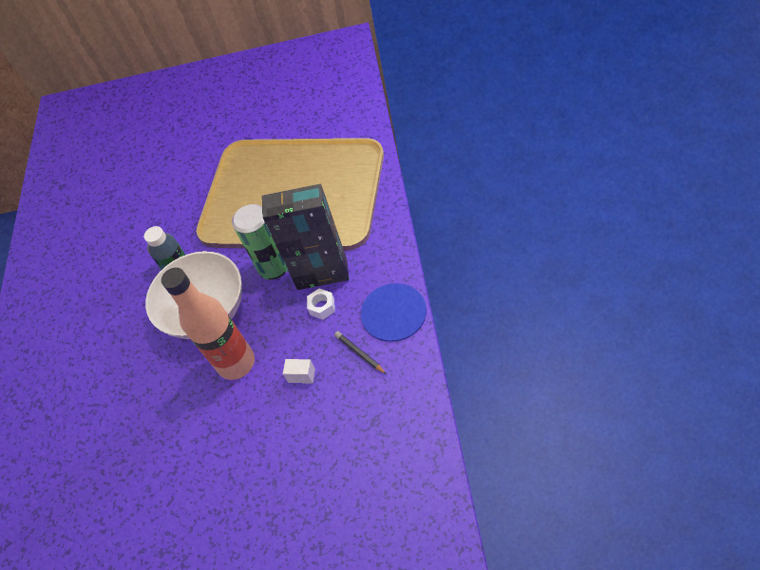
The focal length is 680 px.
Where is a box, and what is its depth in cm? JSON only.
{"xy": [306, 236], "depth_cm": 96.0}
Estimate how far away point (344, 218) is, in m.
1.132
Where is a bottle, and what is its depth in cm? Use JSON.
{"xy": [162, 246], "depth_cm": 106.1}
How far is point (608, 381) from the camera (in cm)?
154.9
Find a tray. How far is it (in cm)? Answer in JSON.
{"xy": [290, 169], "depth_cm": 121.2}
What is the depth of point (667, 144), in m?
1.894
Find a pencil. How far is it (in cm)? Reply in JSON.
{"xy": [359, 351], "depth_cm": 98.3}
